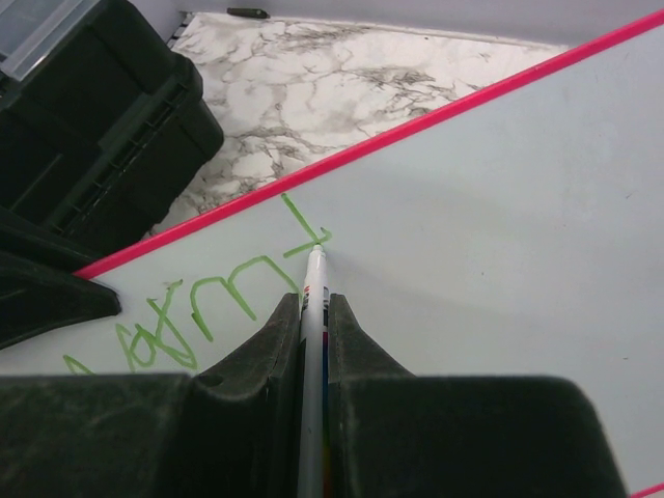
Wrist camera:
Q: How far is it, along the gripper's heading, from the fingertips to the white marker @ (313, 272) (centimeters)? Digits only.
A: 1.9
